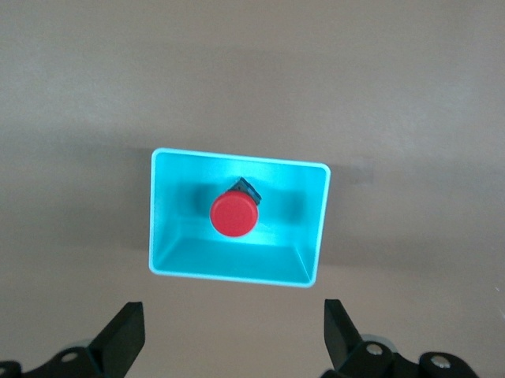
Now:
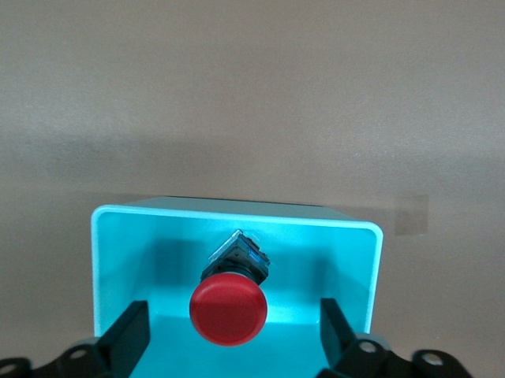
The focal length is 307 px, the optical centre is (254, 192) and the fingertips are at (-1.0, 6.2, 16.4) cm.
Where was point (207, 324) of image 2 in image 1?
[220, 221]
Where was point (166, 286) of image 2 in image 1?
[187, 216]
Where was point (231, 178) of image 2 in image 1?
[237, 141]
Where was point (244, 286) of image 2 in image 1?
[244, 199]
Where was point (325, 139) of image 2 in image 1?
[302, 115]
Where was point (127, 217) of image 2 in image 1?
[168, 161]
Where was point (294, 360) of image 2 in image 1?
[275, 263]
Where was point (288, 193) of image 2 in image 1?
[275, 152]
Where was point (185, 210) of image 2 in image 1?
[209, 152]
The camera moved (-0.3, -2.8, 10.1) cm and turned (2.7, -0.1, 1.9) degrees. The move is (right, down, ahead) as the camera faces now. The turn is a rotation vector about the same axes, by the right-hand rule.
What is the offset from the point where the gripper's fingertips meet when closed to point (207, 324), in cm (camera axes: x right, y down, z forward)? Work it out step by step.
In image 1: (220, 221)
Lens distortion: small
Corrected for the turn = (220, 221) rotated by (-2.7, 0.1, -1.9) degrees = (222, 237)
Disparity in y = 237 - 324 = -87 px
Pixels from centre = 237 - 192 = 45 px
Depth = (focal length * move down - pixels from centre * move ahead) / disparity = (307 * (-2.8) - 45 * 10.1) / (-87) = (-859.6 - 454.5) / (-87) = -1314.1 / (-87) = 15.1 cm
Right of the camera = (x - centre x) * depth / focal length = (207 - 254) * 15.1 / 307 = -2.3 cm
Down from the camera = (y - centre y) * depth / focal length = (324 - 192) * 15.1 / 307 = 6.5 cm
Offset = (right, down, depth) - fingertips = (-2.3, 6.5, 15.1) - (-1.0, 6.2, 16.4) = (-1.3, 0.3, -1.3) cm
Would the fingertips close on that exact spot? yes
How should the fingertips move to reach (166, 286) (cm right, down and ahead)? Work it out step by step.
In image 1: (187, 216)
Lens distortion: small
Corrected for the turn = (187, 216) rotated by (-2.7, 0.1, -1.9) degrees = (188, 233)
Disparity in y = 233 - 286 = -53 px
Pixels from centre = 233 - 192 = 41 px
Depth = (focal length * move down - pixels from centre * move ahead) / disparity = (307 * (-2.8) - 41 * 10.1) / (-53) = (-859.6 - 414.1) / (-53) = -1273.7 / (-53) = 24.0 cm
Right of the camera = (x - centre x) * depth / focal length = (166 - 254) * 24.0 / 307 = -6.9 cm
Down from the camera = (y - centre y) * depth / focal length = (286 - 192) * 24.0 / 307 = 7.3 cm
Offset = (right, down, depth) - fingertips = (-6.9, 7.3, 24.0) - (-1.0, 6.2, 16.4) = (-5.9, 1.1, 7.6) cm
Would the fingertips close on that exact spot? no
